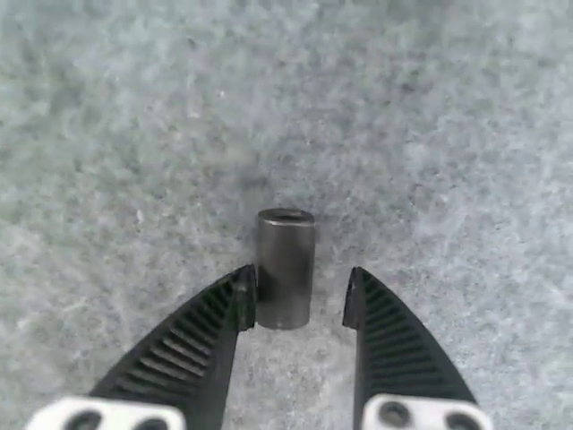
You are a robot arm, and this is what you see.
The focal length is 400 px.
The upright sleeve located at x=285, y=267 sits 0.116m from the camera.
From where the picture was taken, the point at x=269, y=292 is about 0.120m away.
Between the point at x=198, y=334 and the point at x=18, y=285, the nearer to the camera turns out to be the point at x=198, y=334.
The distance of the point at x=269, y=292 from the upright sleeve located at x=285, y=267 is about 0.010m.
